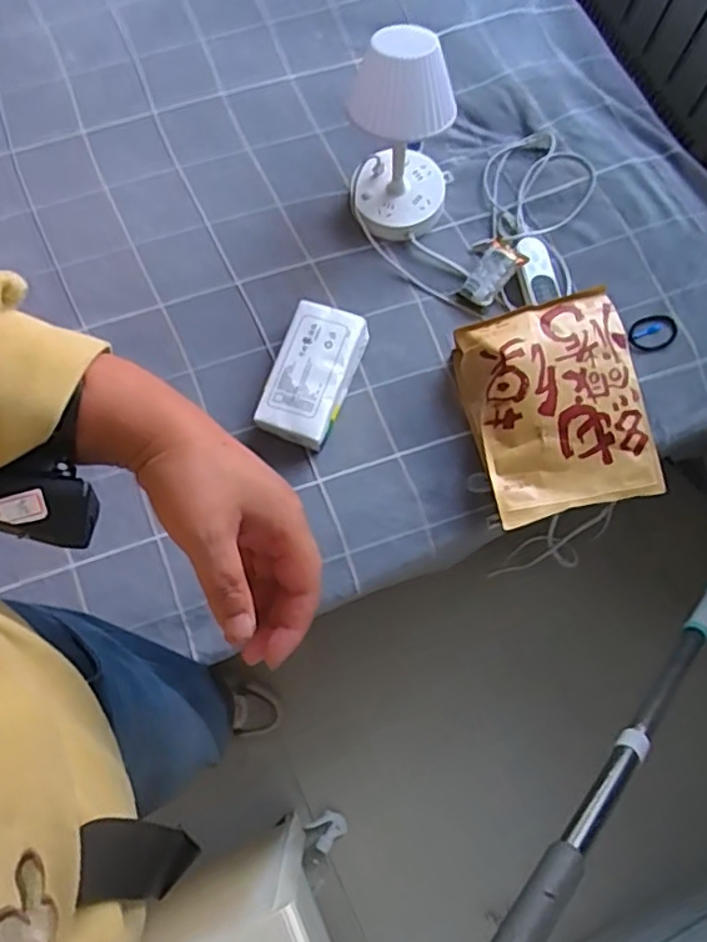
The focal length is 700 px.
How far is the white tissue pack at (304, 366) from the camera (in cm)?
90.3
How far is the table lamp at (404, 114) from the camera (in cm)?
91.2
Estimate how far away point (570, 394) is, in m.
0.823
